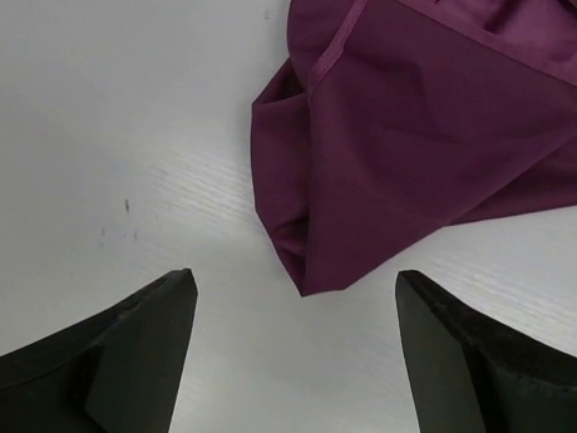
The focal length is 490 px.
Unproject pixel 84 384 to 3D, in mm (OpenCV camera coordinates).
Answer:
(-40, 33, 96)

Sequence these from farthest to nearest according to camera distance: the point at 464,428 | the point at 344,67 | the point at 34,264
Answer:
the point at 34,264 → the point at 344,67 → the point at 464,428

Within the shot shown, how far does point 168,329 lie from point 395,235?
0.163m

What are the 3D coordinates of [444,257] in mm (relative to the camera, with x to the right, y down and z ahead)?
(105, 28, 324)

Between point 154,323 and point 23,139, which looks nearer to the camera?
point 154,323

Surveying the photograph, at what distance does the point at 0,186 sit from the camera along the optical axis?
32.4 centimetres

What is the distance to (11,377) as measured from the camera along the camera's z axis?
7.6 cm

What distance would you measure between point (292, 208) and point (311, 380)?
11.9 centimetres

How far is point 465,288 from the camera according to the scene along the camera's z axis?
32.4 centimetres

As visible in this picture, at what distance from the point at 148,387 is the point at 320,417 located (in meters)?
0.219

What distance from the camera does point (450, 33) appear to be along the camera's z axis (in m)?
0.313

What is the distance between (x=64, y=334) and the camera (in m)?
0.096

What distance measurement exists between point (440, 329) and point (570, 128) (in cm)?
24.7

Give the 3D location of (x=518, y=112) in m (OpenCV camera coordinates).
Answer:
(0.147, -0.066, 0.306)

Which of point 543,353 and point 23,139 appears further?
point 23,139

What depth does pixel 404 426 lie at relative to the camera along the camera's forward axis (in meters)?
0.323

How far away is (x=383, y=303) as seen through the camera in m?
0.324

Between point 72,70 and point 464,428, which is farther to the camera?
point 72,70

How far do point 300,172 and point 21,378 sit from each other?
220 mm

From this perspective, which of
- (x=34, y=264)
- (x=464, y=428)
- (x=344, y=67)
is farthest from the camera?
(x=34, y=264)

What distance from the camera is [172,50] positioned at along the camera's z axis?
32.5cm

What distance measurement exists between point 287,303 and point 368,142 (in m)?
0.119

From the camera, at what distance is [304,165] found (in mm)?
287
